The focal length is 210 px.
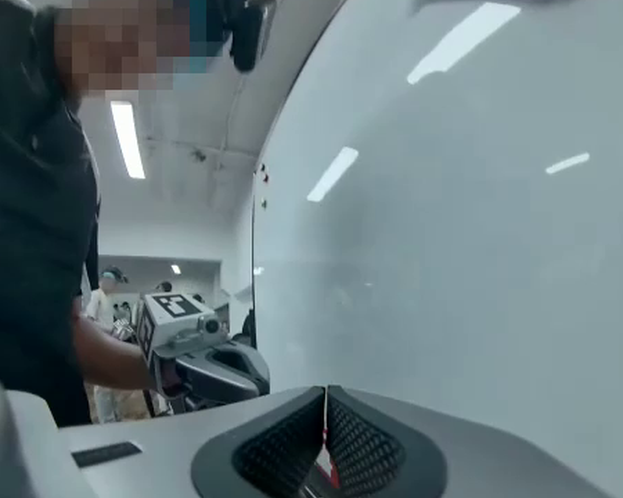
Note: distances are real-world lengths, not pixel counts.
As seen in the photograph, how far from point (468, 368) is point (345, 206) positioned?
0.751ft

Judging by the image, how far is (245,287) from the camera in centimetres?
274.1

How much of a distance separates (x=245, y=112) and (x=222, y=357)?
2.405m

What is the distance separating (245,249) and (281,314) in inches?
99.94

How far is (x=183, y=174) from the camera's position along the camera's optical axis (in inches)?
109.07

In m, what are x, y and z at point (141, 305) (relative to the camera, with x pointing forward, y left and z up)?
(0.220, 0.214, -0.061)

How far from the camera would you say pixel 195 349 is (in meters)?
0.203

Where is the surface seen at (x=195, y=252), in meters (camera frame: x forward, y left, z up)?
(3.445, 1.998, -0.012)

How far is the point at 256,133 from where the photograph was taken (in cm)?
227.2

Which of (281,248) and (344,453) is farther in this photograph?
(281,248)

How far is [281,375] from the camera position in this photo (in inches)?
18.72

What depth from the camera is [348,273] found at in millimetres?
262

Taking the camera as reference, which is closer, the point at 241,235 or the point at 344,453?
the point at 344,453

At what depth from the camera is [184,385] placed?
7.04 inches

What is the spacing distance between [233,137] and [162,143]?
869 mm

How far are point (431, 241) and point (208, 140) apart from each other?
2.778 metres

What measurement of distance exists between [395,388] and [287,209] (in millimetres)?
421

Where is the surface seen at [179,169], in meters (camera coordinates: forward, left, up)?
(2.658, 1.810, 1.140)

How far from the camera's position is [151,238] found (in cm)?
320.2

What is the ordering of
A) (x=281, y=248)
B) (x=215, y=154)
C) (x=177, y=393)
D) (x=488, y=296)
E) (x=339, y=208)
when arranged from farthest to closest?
(x=215, y=154)
(x=281, y=248)
(x=339, y=208)
(x=177, y=393)
(x=488, y=296)

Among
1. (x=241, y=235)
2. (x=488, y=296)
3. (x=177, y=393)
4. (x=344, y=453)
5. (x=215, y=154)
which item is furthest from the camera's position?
(x=241, y=235)

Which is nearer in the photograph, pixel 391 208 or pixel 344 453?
pixel 344 453

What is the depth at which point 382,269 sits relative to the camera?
20.8cm
